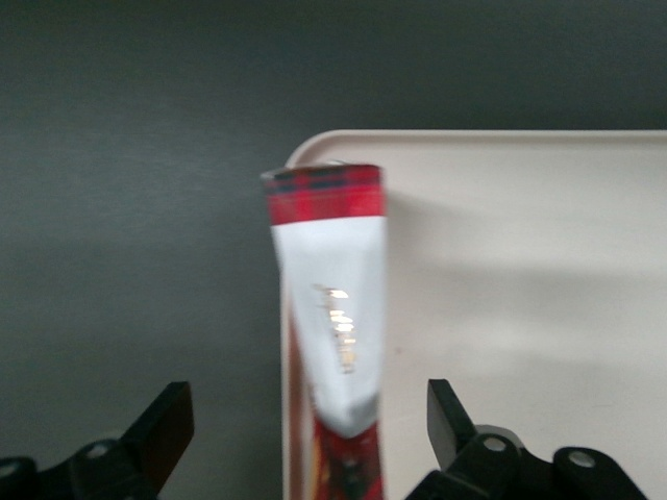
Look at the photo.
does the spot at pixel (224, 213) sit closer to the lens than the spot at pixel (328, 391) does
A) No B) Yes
A)
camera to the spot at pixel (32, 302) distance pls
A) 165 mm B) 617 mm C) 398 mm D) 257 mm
D)
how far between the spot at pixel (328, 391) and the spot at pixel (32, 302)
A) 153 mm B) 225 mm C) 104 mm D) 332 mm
B)
